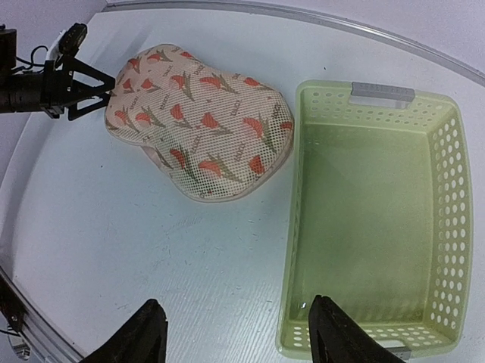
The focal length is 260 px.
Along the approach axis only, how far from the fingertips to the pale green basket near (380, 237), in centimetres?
It's 16.8 centimetres.
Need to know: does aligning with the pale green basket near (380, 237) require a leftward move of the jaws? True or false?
False.
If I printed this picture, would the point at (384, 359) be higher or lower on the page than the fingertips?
The point at (384, 359) is lower in the picture.
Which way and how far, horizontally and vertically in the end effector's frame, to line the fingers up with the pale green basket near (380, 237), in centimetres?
Move the gripper 18.0 centimetres to the right and 10.3 centimetres down.
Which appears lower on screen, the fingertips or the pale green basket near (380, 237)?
In the camera image, the fingertips appear lower than the pale green basket near (380, 237).
